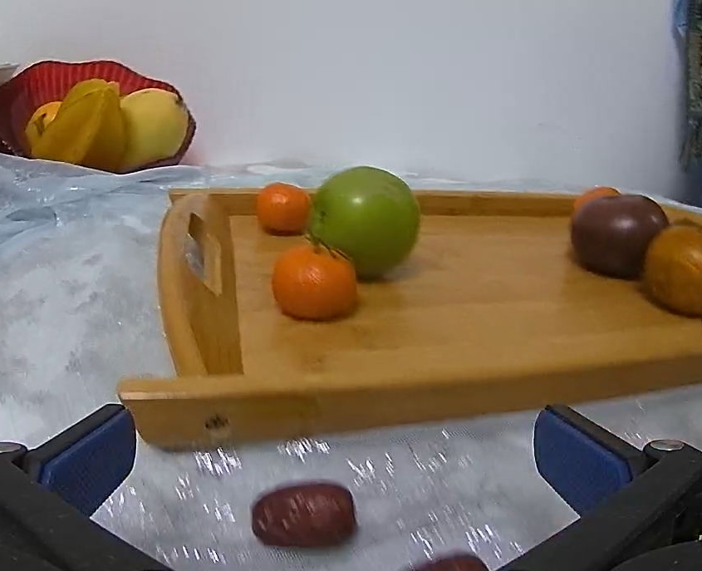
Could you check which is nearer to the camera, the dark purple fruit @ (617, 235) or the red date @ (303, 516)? red date
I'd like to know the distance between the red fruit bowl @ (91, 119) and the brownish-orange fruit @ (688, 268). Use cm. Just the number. 47.6
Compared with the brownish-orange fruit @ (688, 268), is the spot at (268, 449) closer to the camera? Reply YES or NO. YES
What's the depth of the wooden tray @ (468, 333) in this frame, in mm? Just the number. 288
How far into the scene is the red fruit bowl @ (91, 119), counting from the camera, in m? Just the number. 0.498
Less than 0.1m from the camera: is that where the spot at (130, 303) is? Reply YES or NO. NO
